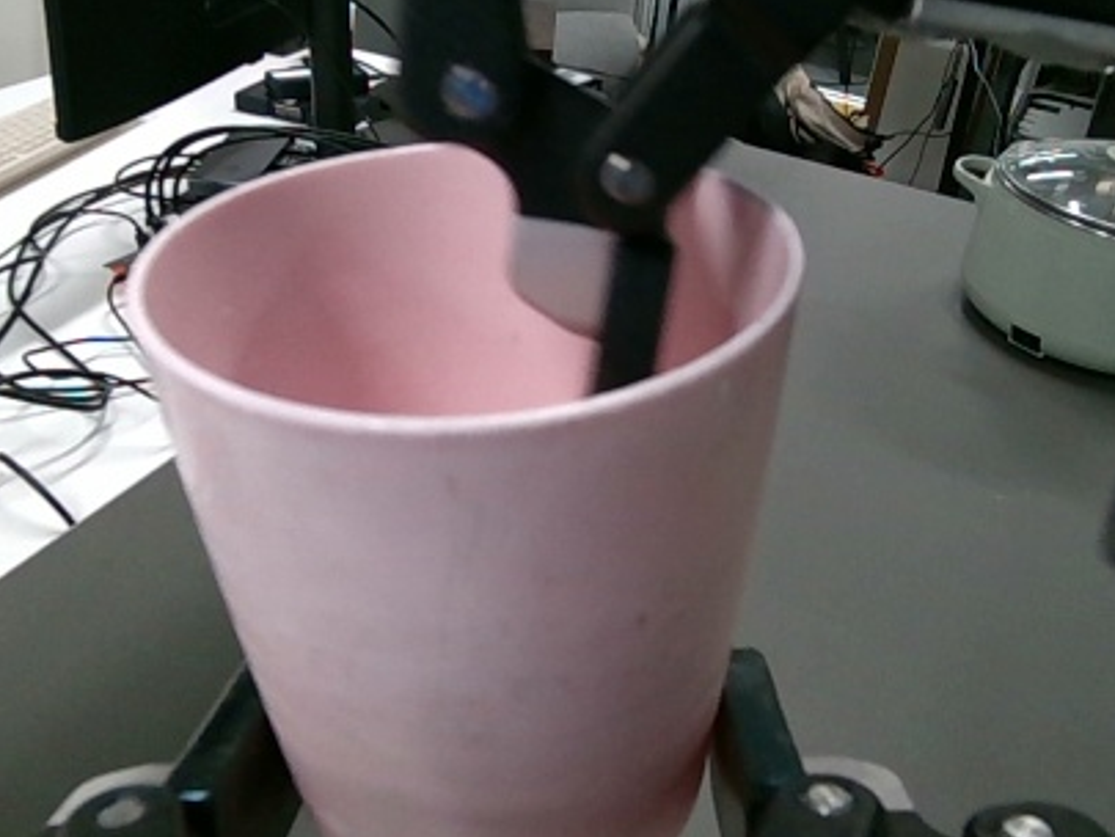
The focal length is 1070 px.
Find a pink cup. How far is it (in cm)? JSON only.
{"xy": [477, 563], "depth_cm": 9.2}
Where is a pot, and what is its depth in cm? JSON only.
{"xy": [1077, 265], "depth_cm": 87.3}
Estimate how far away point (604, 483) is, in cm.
8.9
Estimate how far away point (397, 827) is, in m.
0.121
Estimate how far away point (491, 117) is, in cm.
12.3
